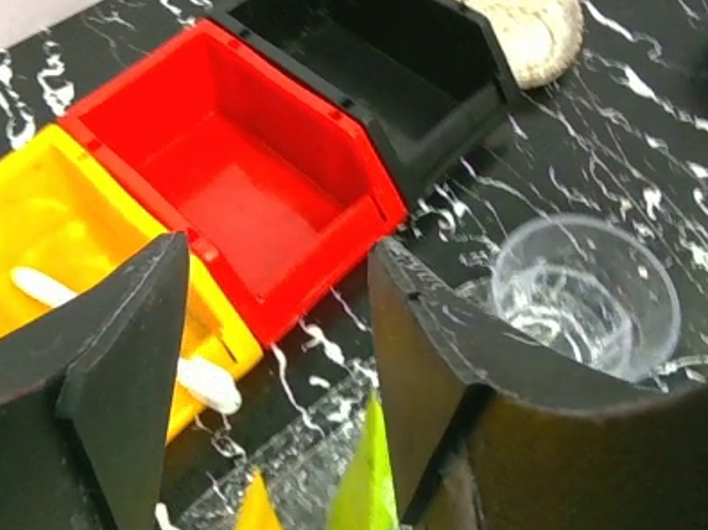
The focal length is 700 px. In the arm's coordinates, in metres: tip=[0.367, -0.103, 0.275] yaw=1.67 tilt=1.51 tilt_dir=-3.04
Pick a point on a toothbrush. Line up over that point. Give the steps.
Toothbrush: pixel (212, 384)
Spot straight below the gripper: (321, 507)
Gap right in the image: about -0.052 m
Gap up in the image: about 0.047 m
Image right, in the arm's axes = (cos(yaw), sin(yaw)) = (cos(1.67), sin(1.67)) = (-0.099, 0.995)
Image up, in the arm's axes = (-sin(yaw), cos(yaw)) = (-0.995, -0.099)
Move = gap right * image right + gap up * image up = -0.052 * (-0.099, 0.995) + 0.047 * (-0.995, -0.099) = (-0.042, -0.056) m
Goal = tip + move = (0.367, -0.103) + (-0.042, -0.056) = (0.325, -0.159) m
Distance to move = sqrt((-0.042)^2 + (-0.056)^2) = 0.070 m
Lined up before the move (within 0.02 m)? 0.070 >= 0.02, so no
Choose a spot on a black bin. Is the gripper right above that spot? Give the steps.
Black bin: pixel (395, 52)
Spot straight below the gripper: (321, 507)
Gap right in the image: about 0.065 m
Gap up in the image: about 0.311 m
Image right, in the arm's axes = (cos(yaw), sin(yaw)) = (cos(1.67), sin(1.67)) = (-0.099, 0.995)
Image up, in the arm's axes = (-sin(yaw), cos(yaw)) = (-0.995, -0.099)
Move = gap right * image right + gap up * image up = 0.065 * (-0.099, 0.995) + 0.311 * (-0.995, -0.099) = (-0.316, 0.034) m
Goal = tip + move = (0.367, -0.103) + (-0.316, 0.034) = (0.051, -0.069) m
Distance to move = sqrt((-0.316)^2 + 0.034^2) = 0.318 m
Lined up (within 0.02 m)? 0.318 >= 0.02, so no
